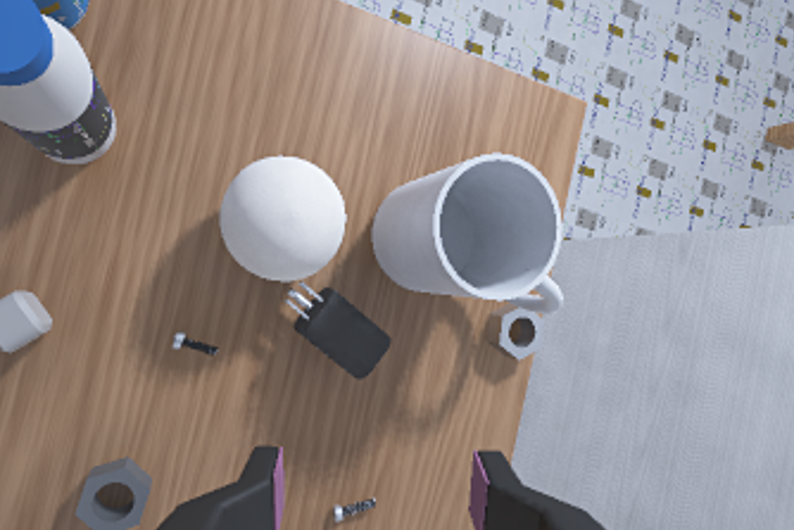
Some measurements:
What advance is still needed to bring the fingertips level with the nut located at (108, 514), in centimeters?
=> 8.5 centimeters.
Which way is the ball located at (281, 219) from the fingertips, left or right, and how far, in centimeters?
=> Left by 4.3 centimeters.
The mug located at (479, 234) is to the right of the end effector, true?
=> Yes.
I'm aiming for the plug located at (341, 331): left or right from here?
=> Left.
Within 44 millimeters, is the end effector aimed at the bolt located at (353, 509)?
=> No.
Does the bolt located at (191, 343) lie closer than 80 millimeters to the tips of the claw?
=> No.
